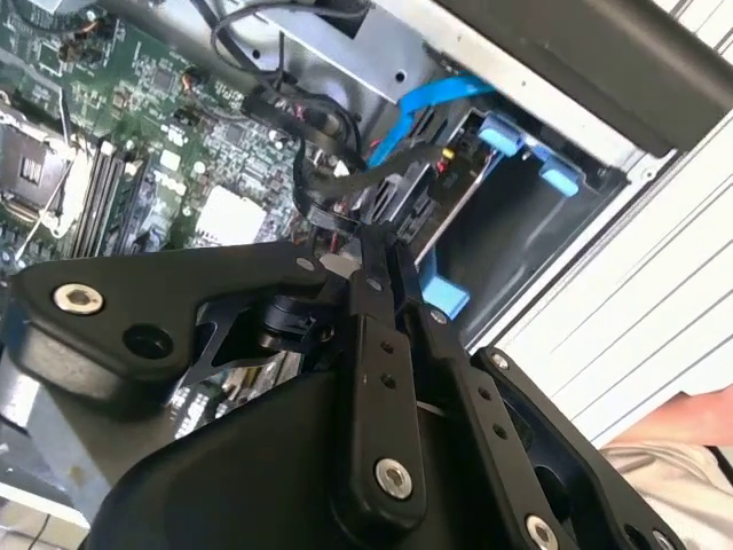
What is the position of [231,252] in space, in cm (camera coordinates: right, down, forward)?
(-2.9, -0.4, 10.0)

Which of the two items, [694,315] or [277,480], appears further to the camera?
[694,315]

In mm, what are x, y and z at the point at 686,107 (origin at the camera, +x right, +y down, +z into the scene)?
(114, -59, 159)

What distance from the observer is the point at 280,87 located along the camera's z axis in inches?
12.17

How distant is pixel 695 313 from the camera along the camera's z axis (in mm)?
380

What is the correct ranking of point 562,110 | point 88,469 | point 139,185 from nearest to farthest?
point 88,469 → point 562,110 → point 139,185

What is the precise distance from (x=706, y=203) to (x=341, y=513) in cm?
38.2

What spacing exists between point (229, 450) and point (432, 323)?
0.07 metres

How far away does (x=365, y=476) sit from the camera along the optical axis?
0.06 metres

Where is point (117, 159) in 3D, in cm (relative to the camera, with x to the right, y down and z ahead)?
(-18.3, -8.4, 33.2)

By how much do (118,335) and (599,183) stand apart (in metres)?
0.19

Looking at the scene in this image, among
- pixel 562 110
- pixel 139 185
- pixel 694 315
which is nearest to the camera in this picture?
pixel 562 110

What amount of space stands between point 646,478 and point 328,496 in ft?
2.57

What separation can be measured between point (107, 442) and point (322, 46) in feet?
0.70

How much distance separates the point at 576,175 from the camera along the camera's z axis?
0.615 ft

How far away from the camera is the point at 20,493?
32.0 centimetres

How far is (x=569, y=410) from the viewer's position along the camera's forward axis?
17.73 inches

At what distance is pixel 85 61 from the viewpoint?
0.31m

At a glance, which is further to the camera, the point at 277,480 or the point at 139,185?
the point at 139,185

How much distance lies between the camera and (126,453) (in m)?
0.06

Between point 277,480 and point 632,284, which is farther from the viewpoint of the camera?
point 632,284

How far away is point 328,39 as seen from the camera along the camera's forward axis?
0.732ft

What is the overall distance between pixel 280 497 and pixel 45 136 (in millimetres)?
384
